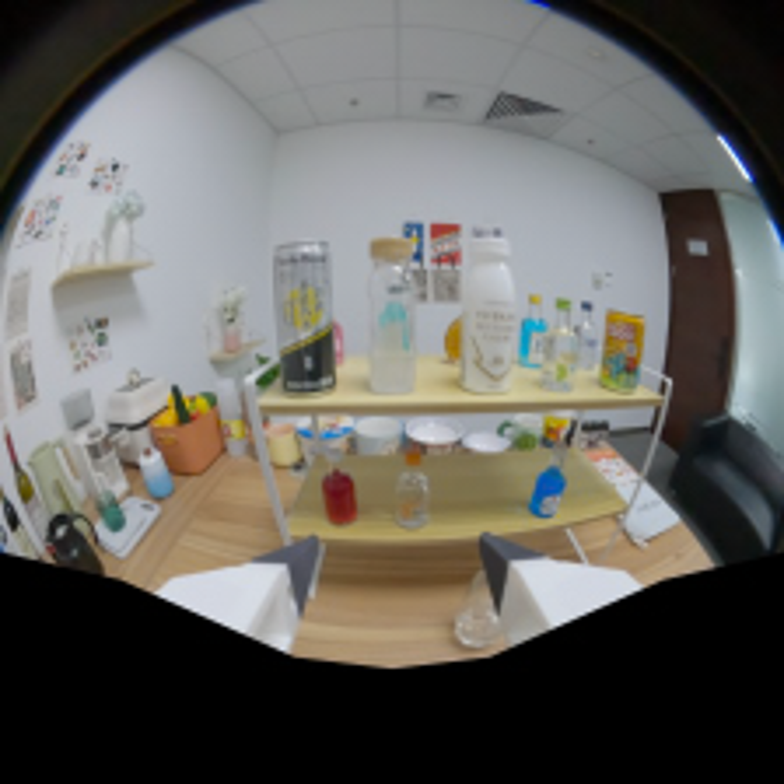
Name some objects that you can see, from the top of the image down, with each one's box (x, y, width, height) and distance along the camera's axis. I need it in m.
white bottle: [462, 228, 56, 164]; 0.251 m
clear glass bottle: [371, 238, 45, 158]; 0.255 m
black beverage can: [273, 242, 63, 154]; 0.238 m
blue bottle: [518, 294, 28, 74]; 0.361 m
clear glass bottle: [542, 298, 36, 94]; 0.271 m
clear glass bottle: [574, 301, 24, 70]; 0.361 m
yellow can: [598, 312, 46, 80]; 0.260 m
orange basket: [150, 406, 74, 70]; 0.643 m
clear glass bottle: [396, 448, 34, 80]; 0.323 m
blue bottle: [528, 448, 39, 70]; 0.325 m
blue bottle: [140, 448, 35, 52]; 0.541 m
red bottle: [322, 469, 35, 56]; 0.328 m
clear glass: [455, 570, 45, 78]; 0.261 m

